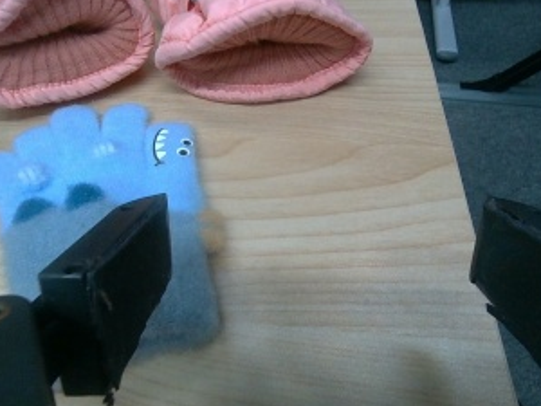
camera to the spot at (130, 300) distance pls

That's 3.0 inches.

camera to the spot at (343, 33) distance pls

That's 7.1 inches.

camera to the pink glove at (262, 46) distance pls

That's 7.3 inches.

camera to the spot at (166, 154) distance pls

That's 6.4 inches.

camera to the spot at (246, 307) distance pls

That's 5.0 inches.

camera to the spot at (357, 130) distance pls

That's 7.1 inches.

